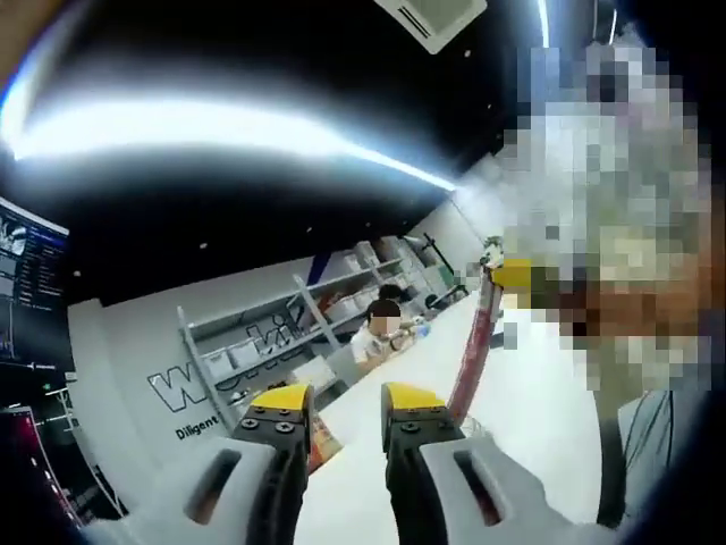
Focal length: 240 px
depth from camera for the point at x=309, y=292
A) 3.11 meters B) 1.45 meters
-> A)
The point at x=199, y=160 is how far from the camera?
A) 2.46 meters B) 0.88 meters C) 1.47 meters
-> C)
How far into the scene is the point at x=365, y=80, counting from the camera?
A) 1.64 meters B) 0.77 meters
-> A)
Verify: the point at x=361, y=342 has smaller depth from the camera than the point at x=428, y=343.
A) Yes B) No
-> B)
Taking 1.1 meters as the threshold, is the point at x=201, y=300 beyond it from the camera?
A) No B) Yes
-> B)
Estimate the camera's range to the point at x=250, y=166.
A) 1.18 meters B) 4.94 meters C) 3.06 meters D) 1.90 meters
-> D)
